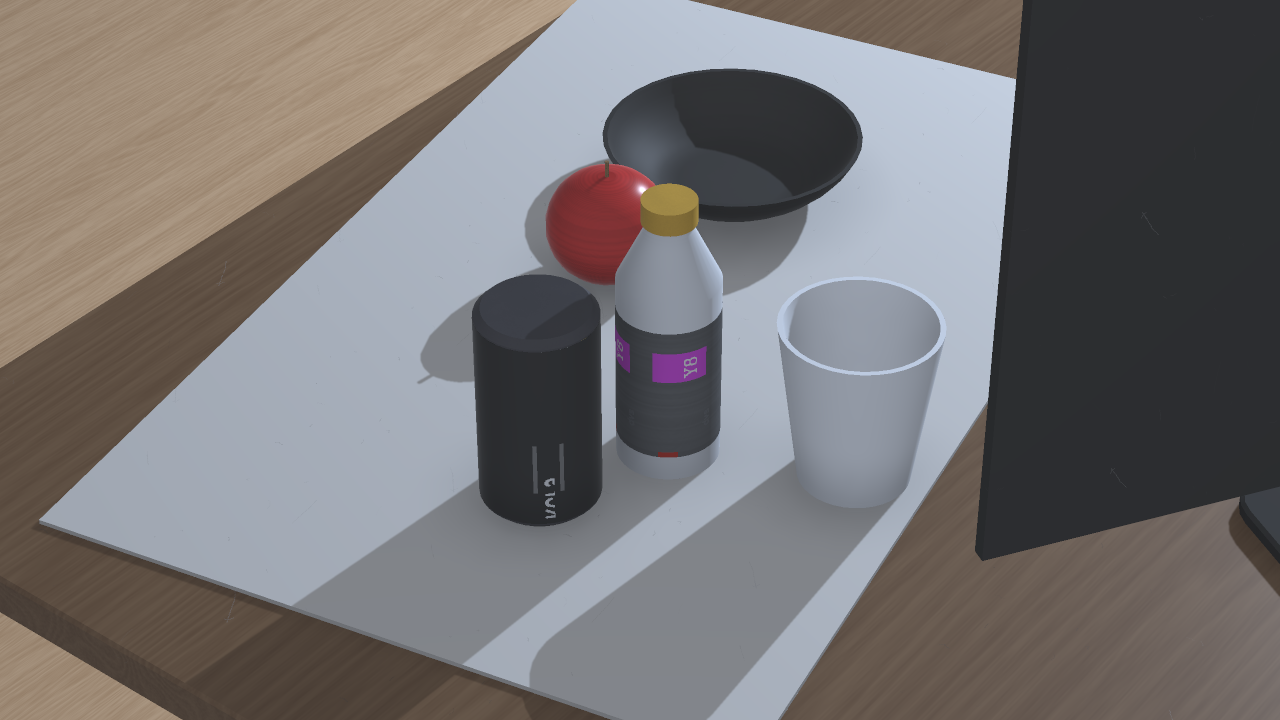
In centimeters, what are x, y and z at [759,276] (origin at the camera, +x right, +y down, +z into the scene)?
(7.1, -4.9, 172.3)

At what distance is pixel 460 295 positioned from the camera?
170.7 centimetres

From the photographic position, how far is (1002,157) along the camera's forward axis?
5.998ft

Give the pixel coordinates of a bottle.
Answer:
(668, 341)

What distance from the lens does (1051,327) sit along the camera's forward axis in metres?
1.319

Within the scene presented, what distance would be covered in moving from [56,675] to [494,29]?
113.1 cm

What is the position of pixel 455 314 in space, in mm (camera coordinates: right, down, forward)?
(-107, -26, 1692)

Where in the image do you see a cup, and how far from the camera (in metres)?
(854, 410), 1.497 metres

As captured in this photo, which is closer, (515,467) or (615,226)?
(515,467)

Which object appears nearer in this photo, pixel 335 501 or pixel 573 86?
pixel 335 501

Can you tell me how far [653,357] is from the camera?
152.1 centimetres

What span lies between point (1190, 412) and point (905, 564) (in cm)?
19.9

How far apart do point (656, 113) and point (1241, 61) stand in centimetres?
61.5

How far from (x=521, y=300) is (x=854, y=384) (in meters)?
0.176

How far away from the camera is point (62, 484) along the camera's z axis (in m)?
1.569

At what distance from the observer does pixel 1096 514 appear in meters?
1.400

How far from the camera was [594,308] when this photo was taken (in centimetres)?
148.7

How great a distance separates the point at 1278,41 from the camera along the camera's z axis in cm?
127.0

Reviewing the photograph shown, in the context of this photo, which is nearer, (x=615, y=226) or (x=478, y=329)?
(x=478, y=329)
